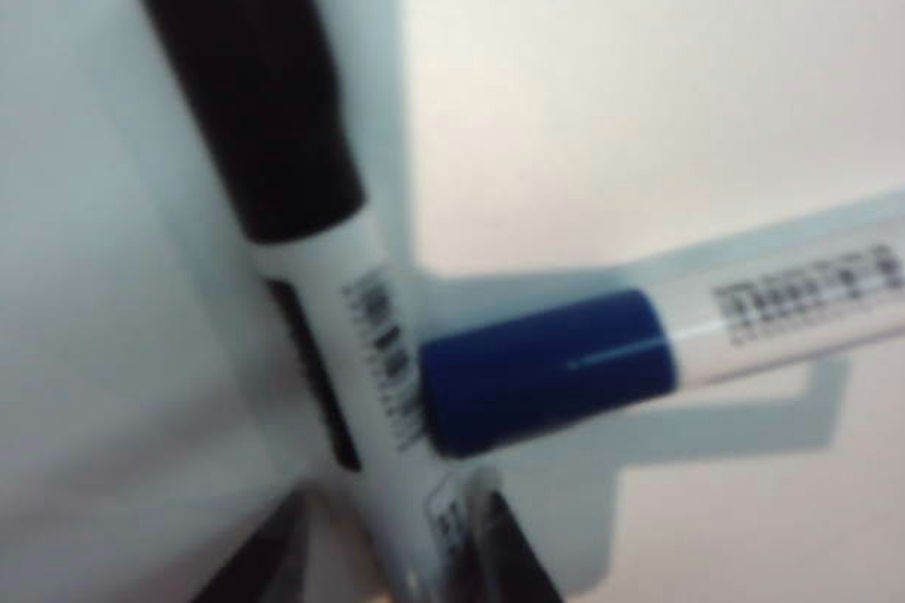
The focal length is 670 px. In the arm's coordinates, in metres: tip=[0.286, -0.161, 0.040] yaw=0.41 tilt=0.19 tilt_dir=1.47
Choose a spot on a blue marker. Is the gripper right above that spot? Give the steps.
Blue marker: pixel (516, 379)
Going straight down, the gripper lands at: (395, 518)
Error right in the picture ≈ 0.016 m
Error up in the picture ≈ 0.024 m
Picture right, in the arm's axes = (cos(yaw), sin(yaw)) = (cos(0.41), sin(0.41)) = (0.917, 0.399)
Picture up, in the arm's axes = (-sin(yaw), cos(yaw)) = (-0.399, 0.917)
Move = error right × picture right + error up × picture up = 0.016 × (0.917, 0.399) + 0.024 × (-0.399, 0.917) = (0.005, 0.028) m
Goal = tip + move = (0.286, -0.161) + (0.005, 0.028) = (0.291, -0.133) m
Distance to move = √(0.005² + 0.028²) = 0.028 m
Lined up (within 0.02 m)? 0.028 ≥ 0.02, so no
